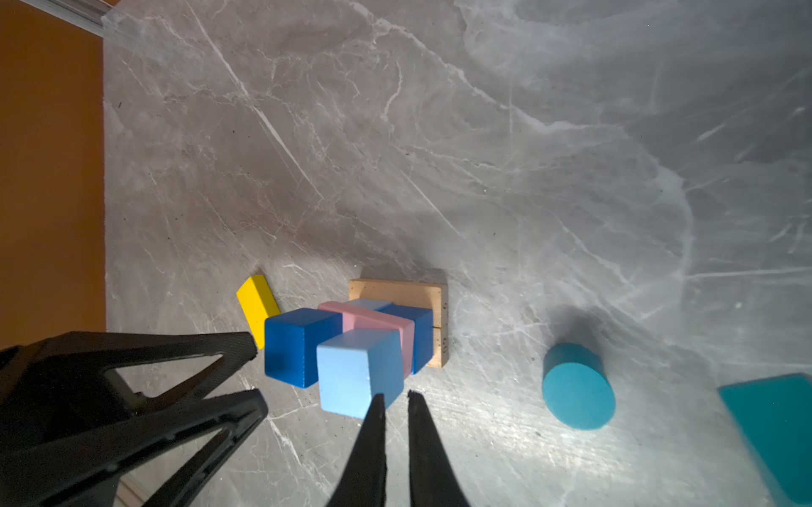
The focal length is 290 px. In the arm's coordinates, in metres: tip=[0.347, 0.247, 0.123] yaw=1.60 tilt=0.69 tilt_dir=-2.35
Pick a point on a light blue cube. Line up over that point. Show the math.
Light blue cube: pixel (357, 377)
Spot straight below the gripper: (475, 328)
Error right in the image ≈ -0.027 m
Error up in the image ≈ -0.002 m
Image right, in the arm's axes = (cos(yaw), sin(yaw)) = (cos(1.60), sin(1.60)) = (-0.029, 1.000)
Image up, in the arm's axes = (-sin(yaw), cos(yaw)) = (-1.000, -0.029)
Move = error right × image right + error up × image up = -0.027 × (-0.029, 1.000) + (-0.002) × (-1.000, -0.029) = (0.003, -0.027) m
Goal = tip + move = (0.347, 0.247) + (0.003, -0.027) = (0.350, 0.220) m
Length of the move = √(0.003² + (-0.027)²) = 0.027 m
Lined up before moving (within 0.02 m)? 0.027 ≥ 0.02, so no
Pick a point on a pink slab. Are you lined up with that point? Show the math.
Pink slab: pixel (369, 320)
Spot straight below the gripper: (475, 328)
Error right in the image ≈ -0.042 m
Error up in the image ≈ 0.013 m
Image right, in the arm's axes = (cos(yaw), sin(yaw)) = (cos(1.60), sin(1.60)) = (-0.029, 1.000)
Image up, in the arm's axes = (-sin(yaw), cos(yaw)) = (-1.000, -0.029)
Move = error right × image right + error up × image up = -0.042 × (-0.029, 1.000) + 0.013 × (-1.000, -0.029) = (-0.012, -0.042) m
Goal = tip + move = (0.347, 0.247) + (-0.012, -0.042) = (0.335, 0.205) m
Length of the move = √((-0.012)² + (-0.042)²) = 0.044 m
Lined up (within 0.02 m)? 0.044 ≥ 0.02, so no
